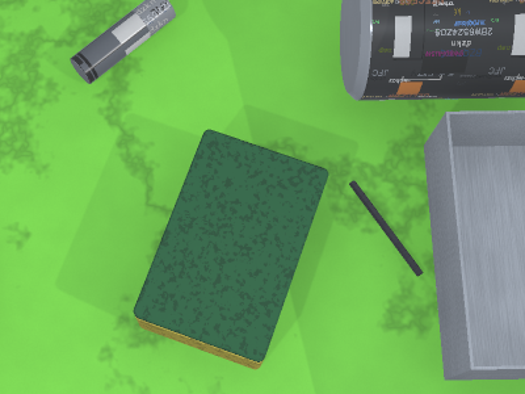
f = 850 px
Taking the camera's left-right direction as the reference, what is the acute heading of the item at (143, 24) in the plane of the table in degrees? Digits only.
43
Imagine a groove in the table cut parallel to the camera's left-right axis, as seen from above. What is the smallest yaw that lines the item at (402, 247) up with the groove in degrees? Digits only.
56
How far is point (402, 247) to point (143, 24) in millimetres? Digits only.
192
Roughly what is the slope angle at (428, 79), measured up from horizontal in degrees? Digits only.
72
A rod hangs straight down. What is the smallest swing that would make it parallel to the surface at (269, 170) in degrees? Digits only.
90
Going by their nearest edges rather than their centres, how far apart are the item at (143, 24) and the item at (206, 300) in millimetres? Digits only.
74
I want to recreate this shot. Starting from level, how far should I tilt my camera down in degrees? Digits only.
71
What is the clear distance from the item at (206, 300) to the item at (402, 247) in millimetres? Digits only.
17
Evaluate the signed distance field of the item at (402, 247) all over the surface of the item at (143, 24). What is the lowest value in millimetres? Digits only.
141
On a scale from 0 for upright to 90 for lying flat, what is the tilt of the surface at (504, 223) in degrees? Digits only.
90
